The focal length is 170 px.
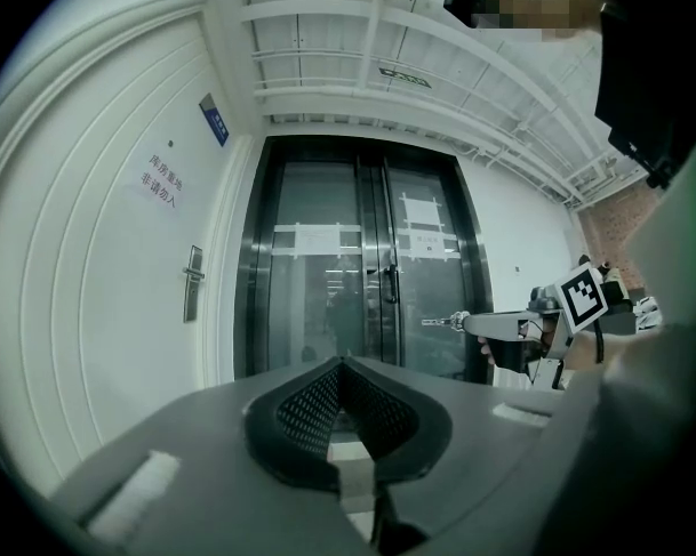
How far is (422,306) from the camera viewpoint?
45.90 inches

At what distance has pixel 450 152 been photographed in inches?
53.45

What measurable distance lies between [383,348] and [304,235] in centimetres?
94.6

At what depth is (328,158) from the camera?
1.287 meters

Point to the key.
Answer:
[438, 322]

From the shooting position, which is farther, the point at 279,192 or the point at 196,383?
the point at 279,192

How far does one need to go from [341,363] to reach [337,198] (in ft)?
4.369

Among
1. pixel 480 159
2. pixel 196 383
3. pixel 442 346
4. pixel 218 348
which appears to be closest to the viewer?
pixel 196 383

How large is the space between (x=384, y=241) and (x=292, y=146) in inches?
45.70

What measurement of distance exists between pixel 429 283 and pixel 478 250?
0.514m

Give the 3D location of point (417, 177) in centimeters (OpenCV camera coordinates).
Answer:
(63.9, -90.8, 136.8)

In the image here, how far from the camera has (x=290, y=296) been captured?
3.583 ft

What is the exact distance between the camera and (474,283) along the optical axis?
122.7 cm

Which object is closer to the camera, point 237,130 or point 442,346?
point 237,130

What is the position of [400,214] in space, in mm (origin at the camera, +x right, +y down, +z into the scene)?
(414, -500, 1271)

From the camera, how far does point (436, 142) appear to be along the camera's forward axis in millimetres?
1357

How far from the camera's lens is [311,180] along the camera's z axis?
1.248 m

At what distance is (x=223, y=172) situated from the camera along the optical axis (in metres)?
0.713
